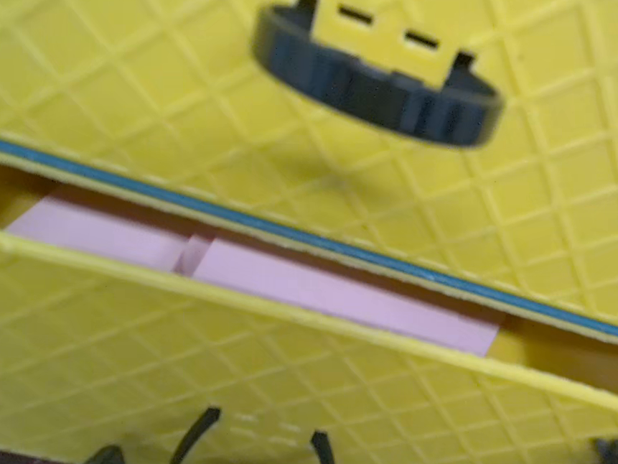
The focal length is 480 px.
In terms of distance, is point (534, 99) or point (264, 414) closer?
point (534, 99)

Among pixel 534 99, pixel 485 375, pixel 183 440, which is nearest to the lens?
pixel 534 99

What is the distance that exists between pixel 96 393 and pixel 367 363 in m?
0.06

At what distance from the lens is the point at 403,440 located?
0.10m

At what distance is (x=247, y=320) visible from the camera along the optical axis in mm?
84

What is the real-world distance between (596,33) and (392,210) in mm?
38

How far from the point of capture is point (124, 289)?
0.271ft

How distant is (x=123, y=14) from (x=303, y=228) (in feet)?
0.13

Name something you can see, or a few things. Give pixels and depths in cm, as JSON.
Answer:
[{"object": "bottom yellow drawer", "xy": [51, 342], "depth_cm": 9.4}]

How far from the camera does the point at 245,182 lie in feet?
0.26

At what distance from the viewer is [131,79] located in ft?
0.23

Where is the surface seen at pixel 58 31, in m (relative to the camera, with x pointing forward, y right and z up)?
(0.068, -0.034, 0.026)

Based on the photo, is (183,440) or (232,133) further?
(183,440)

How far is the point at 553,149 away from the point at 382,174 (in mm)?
26

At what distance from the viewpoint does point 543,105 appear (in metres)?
0.06

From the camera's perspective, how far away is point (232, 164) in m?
0.08

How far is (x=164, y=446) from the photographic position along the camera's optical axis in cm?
11.6

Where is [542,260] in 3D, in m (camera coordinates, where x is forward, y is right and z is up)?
(0.081, 0.041, -0.005)
